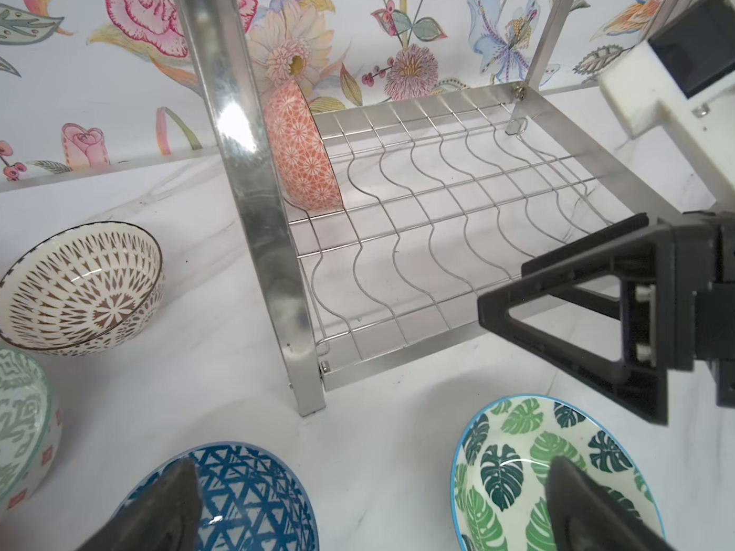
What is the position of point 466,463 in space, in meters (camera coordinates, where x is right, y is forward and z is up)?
(0.066, 0.231, -0.116)

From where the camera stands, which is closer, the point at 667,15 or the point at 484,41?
the point at 484,41

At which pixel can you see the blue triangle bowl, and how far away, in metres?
(251, 521), 0.232 metres

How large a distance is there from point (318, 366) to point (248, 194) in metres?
0.117

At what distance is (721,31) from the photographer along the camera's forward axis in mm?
133

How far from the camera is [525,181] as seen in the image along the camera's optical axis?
1.492ft

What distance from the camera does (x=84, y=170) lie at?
0.467 metres

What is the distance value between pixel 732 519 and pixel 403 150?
452 millimetres

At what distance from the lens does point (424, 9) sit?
1.604 ft

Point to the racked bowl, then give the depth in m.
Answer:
[303, 151], 0.288 m

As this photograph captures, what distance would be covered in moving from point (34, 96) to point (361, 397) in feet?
1.548

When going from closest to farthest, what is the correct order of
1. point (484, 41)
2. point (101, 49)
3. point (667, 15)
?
point (101, 49)
point (484, 41)
point (667, 15)

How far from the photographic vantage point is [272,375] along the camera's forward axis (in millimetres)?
299

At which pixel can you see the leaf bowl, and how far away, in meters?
[503,490], 0.248 meters

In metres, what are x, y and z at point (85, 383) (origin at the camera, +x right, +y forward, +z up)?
(-0.227, 0.289, -0.082)

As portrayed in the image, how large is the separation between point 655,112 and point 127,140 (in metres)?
0.545

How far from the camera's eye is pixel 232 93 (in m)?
0.138

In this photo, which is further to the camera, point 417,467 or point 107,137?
point 107,137

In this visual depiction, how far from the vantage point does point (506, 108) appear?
0.484 metres

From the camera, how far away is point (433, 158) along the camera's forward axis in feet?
1.548
